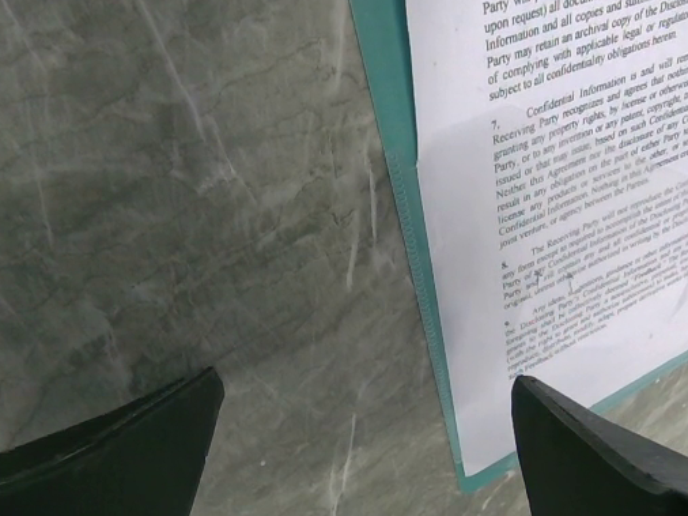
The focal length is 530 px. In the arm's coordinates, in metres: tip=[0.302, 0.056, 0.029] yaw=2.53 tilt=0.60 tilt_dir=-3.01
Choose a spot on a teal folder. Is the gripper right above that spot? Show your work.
Teal folder: pixel (380, 12)
Spot straight below the gripper: (332, 348)
Error right in the image: about 0.015 m
Error up in the image: about 0.092 m
Image right, in the arm's axes = (cos(yaw), sin(yaw)) = (cos(2.53), sin(2.53)) = (-0.819, 0.574)
Image up, in the arm's axes = (-sin(yaw), cos(yaw)) = (-0.574, -0.819)
Move = error right * image right + error up * image up = 0.015 * (-0.819, 0.574) + 0.092 * (-0.574, -0.819) = (-0.065, -0.067) m
Goal = tip + move = (0.302, 0.056) + (-0.065, -0.067) = (0.237, -0.011) m
Distance to move = sqrt((-0.065)^2 + (-0.067)^2) = 0.093 m
Lined up (within 0.02 m)? 0.093 >= 0.02, so no
